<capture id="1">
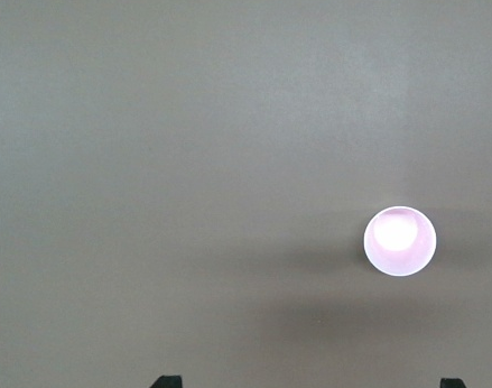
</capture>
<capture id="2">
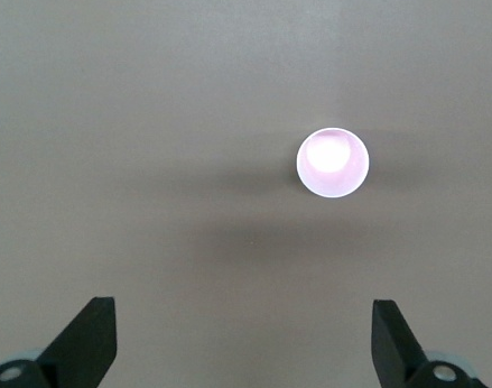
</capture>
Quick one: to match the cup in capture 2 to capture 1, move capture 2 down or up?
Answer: down
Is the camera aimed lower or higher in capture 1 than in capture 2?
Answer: higher
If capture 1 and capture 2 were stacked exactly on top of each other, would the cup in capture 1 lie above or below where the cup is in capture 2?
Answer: below
